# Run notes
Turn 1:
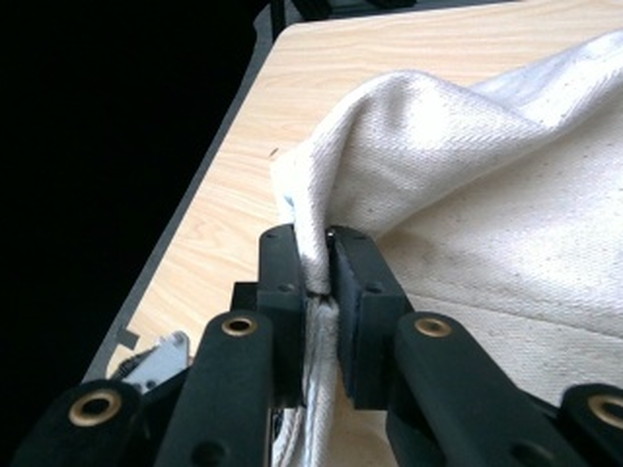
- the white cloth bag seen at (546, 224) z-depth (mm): 161
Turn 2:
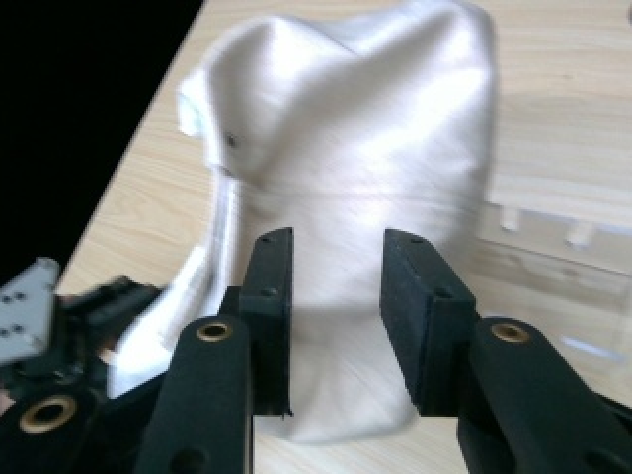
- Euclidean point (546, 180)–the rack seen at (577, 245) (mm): 54
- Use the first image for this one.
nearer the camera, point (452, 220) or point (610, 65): point (610, 65)
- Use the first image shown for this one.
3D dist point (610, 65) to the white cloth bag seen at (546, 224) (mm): 54
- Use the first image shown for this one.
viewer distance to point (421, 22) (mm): 522
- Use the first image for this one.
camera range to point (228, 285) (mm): 518
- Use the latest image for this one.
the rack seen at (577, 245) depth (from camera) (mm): 292
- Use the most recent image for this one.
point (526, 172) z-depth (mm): 325
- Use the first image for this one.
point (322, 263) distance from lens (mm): 96
